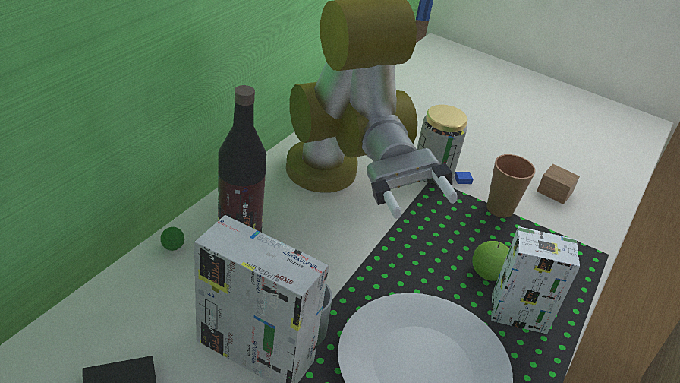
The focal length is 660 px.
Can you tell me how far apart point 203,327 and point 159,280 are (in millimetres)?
154

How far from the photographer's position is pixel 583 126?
1.616m

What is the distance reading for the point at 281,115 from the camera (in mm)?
1497

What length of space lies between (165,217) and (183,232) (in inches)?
5.03

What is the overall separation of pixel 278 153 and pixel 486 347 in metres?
0.592

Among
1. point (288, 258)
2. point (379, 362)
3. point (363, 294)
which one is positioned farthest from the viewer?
point (363, 294)

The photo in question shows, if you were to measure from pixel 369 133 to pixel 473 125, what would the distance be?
1.605 feet

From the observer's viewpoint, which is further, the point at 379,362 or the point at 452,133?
the point at 452,133

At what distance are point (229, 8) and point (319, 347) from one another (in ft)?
1.982

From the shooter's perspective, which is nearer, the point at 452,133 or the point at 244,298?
the point at 244,298

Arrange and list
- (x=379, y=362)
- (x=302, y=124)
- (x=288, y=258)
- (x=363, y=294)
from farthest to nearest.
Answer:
(x=302, y=124) → (x=363, y=294) → (x=379, y=362) → (x=288, y=258)

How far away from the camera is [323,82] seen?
1152mm

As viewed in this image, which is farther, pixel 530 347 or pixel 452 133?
pixel 452 133

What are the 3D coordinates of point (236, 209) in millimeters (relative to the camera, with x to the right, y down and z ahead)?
(-167, 29, 1074)

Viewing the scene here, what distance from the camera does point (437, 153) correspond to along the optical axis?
51.39 inches

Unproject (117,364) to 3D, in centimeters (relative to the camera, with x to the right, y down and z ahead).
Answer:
(-30.7, 23.8, 91.7)

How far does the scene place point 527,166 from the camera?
50.35 inches

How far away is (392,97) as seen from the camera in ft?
3.749

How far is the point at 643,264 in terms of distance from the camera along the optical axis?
2.572m

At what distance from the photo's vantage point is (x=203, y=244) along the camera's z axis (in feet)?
2.819

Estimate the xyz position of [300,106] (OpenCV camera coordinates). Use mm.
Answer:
(-72, -157, 1222)

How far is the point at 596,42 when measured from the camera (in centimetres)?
169.1

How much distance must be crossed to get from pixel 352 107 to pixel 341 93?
3.3 centimetres
